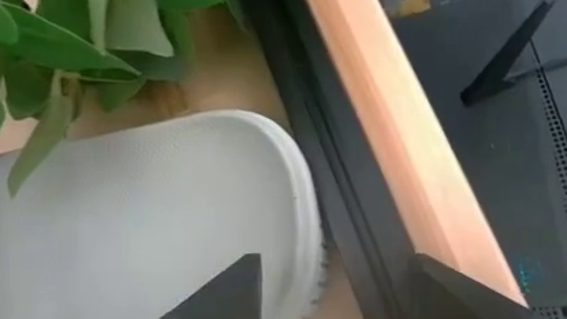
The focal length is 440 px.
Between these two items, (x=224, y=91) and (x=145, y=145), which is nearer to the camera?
(x=145, y=145)

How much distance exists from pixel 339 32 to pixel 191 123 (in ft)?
0.207

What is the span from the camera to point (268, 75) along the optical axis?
166 mm

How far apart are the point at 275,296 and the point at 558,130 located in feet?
1.473

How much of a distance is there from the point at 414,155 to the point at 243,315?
0.085 m

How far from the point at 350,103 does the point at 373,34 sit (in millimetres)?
37

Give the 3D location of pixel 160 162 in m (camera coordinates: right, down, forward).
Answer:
(-0.038, 0.001, 0.140)

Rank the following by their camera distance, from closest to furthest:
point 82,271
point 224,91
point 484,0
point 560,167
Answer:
1. point 82,271
2. point 224,91
3. point 560,167
4. point 484,0

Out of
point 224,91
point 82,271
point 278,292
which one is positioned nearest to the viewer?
point 278,292

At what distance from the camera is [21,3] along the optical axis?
10.8 centimetres

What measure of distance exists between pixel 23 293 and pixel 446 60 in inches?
19.37

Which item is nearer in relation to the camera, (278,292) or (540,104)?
(278,292)

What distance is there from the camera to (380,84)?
0.151 metres

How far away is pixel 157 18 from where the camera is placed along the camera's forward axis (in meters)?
0.108

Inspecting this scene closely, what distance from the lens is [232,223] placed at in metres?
0.126

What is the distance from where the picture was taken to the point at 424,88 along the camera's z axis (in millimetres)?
516

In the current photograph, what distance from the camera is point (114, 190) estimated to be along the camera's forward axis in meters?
0.142

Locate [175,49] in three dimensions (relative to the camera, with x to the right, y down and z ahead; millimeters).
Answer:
(-35, -36, 149)

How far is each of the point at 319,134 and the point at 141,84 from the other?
7.1 cm

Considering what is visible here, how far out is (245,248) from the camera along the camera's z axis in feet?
0.403

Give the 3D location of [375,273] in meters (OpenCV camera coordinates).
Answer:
(0.025, 0.031, 0.119)

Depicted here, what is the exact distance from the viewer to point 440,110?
1.646 feet

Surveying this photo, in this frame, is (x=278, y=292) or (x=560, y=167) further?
(x=560, y=167)
